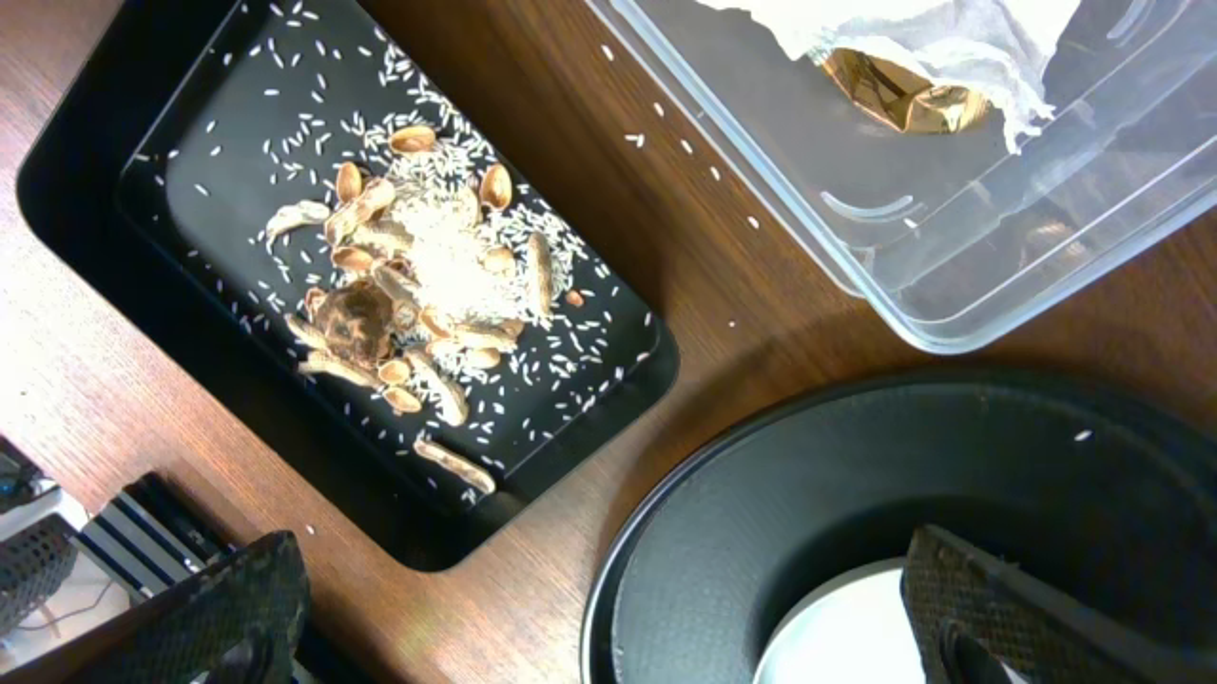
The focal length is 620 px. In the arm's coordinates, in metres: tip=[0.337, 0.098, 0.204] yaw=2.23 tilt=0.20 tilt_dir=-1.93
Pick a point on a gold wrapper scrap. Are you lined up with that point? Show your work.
Gold wrapper scrap: pixel (915, 105)
Spot straight below the gripper: (658, 290)
Offset right in the picture ≈ 0.097 m
Offset up in the picture ≈ 0.082 m
Picture right, in the arm's axes = (cos(yaw), sin(yaw)) = (cos(2.23), sin(2.23)) = (-0.612, 0.790)
Picture up, in the arm's axes = (-sin(yaw), cos(yaw)) = (-0.790, -0.612)
Move = offset right · picture right + offset up · picture up = 0.097 · (-0.612, 0.790) + 0.082 · (-0.790, -0.612) = (-0.124, 0.026) m
New position = tip + move = (0.337, 0.098) + (-0.124, 0.026) = (0.213, 0.124) m
Distance to move = √((-0.124)² + 0.026²) = 0.127 m
Lined up (within 0.02 m)? 0.127 ≥ 0.02, so no
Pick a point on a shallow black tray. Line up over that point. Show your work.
Shallow black tray: pixel (120, 215)
Spot straight below the gripper: (658, 290)
Offset right in the picture ≈ -0.279 m
Offset up in the picture ≈ 0.032 m
Picture right, in the arm's axes = (cos(yaw), sin(yaw)) = (cos(2.23), sin(2.23)) = (-0.612, 0.790)
Picture up, in the arm's axes = (-sin(yaw), cos(yaw)) = (-0.790, -0.612)
Move = offset right · picture right + offset up · picture up = -0.279 · (-0.612, 0.790) + 0.032 · (-0.790, -0.612) = (0.145, -0.240) m
New position = tip + move = (0.337, 0.098) + (0.145, -0.240) = (0.482, -0.142) m
Distance to move = √(0.145² + (-0.240)²) = 0.280 m
Lined up before moving (within 0.02 m)? 0.280 ≥ 0.02, so no
